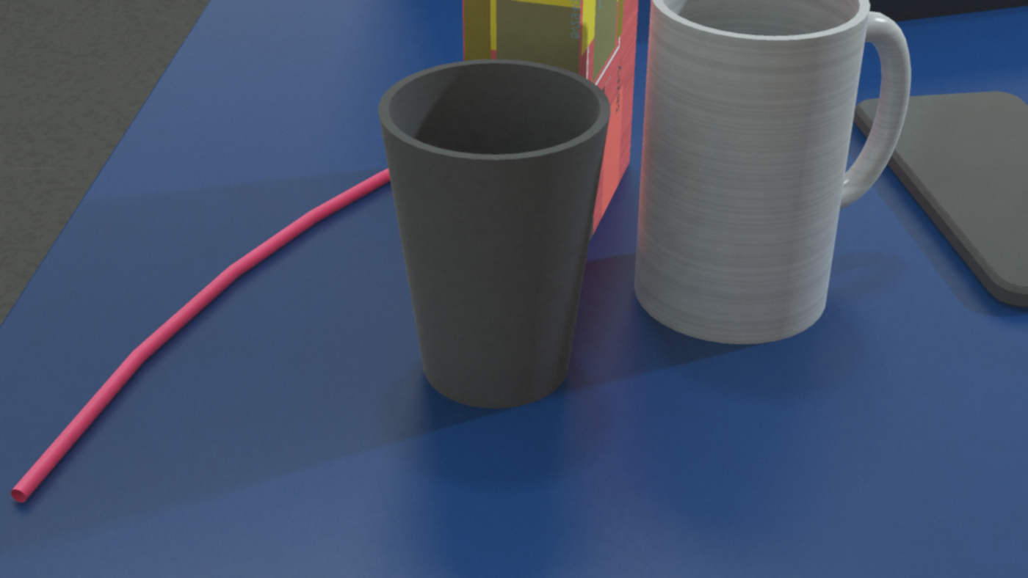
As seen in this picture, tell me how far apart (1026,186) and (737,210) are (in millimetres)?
166

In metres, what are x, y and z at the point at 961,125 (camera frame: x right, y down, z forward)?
(0.189, -0.069, 0.586)

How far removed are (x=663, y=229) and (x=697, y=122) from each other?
44mm

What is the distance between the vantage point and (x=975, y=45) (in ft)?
2.228

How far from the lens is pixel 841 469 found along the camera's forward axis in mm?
411

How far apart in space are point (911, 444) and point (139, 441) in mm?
234

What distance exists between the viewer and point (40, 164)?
187.4 centimetres

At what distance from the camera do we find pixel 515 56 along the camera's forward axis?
1.511 feet

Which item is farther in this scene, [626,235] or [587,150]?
[626,235]

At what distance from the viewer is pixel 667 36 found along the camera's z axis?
0.426 metres

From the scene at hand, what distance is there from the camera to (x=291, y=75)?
647 millimetres

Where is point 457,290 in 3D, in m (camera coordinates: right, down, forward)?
(-0.016, 0.001, 0.409)

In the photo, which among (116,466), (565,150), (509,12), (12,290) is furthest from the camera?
(12,290)

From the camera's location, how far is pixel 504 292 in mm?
406

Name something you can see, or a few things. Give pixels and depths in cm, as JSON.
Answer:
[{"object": "phone", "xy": [969, 179], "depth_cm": 54.6}, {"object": "mug", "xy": [755, 158], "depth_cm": 42.8}]

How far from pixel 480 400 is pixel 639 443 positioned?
0.169 feet

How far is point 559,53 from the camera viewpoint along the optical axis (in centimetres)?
45.5

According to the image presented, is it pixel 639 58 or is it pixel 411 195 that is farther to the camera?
pixel 639 58
